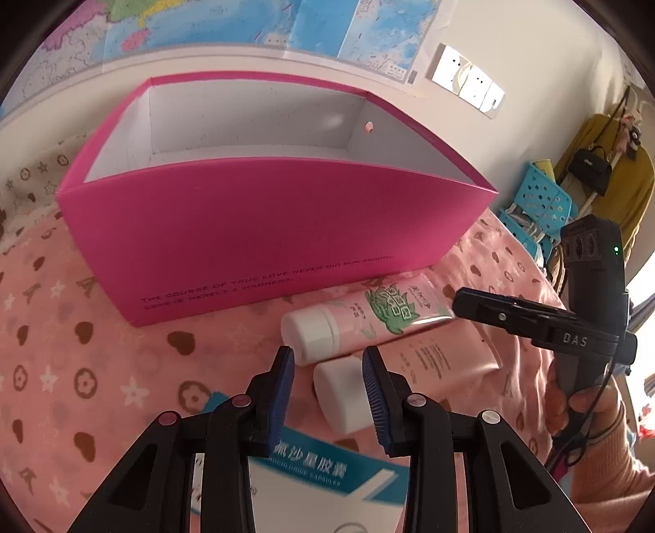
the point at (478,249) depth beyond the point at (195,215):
21.0 cm
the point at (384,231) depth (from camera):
15.0 cm
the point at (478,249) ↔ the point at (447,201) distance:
19.2 cm
